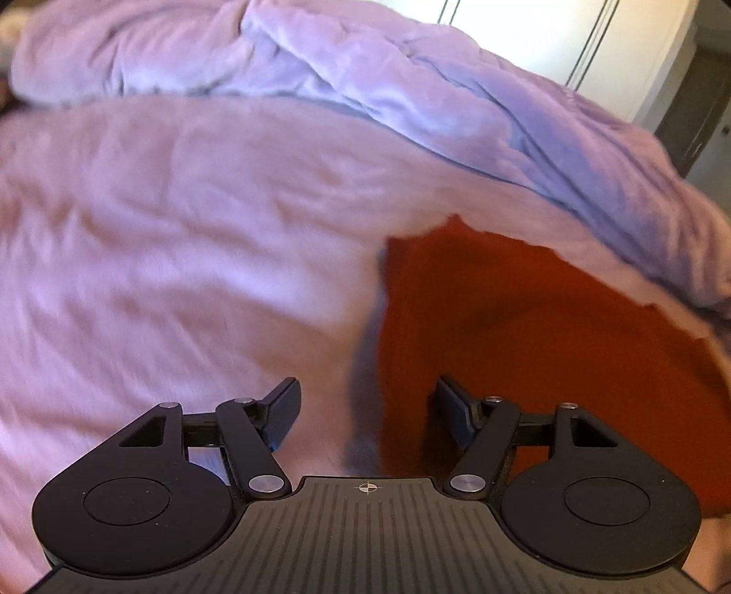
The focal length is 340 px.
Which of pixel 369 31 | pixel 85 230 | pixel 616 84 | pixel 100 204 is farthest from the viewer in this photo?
pixel 616 84

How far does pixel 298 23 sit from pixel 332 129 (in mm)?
208

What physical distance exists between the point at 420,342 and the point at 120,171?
1.000 ft

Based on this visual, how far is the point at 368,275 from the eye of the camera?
0.770 feet

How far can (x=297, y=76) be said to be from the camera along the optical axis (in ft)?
1.43

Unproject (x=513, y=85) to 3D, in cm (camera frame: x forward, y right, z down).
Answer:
(39.0, 21.4, -31.5)

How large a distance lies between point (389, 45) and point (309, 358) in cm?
47.1

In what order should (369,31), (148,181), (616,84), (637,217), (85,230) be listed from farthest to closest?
(616,84) → (369,31) → (637,217) → (148,181) → (85,230)

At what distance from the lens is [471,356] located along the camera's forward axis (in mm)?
176

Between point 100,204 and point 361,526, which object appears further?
point 100,204

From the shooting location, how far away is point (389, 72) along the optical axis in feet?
1.31

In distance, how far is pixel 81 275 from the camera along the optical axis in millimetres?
164

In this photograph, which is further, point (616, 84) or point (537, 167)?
point (616, 84)

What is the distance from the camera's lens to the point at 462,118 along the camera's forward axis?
0.40 metres

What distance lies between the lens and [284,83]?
17.35 inches

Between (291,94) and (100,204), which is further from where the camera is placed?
(291,94)

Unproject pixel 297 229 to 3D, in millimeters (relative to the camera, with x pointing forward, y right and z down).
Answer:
(241, -50, -52)

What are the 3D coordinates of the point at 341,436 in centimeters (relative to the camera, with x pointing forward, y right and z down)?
(15.6, -1.2, 6.5)

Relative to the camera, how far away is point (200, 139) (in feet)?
1.00

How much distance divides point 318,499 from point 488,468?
37 millimetres

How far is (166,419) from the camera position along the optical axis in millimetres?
80

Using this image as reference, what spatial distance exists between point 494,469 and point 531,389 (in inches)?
4.67

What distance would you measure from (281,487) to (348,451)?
0.323ft
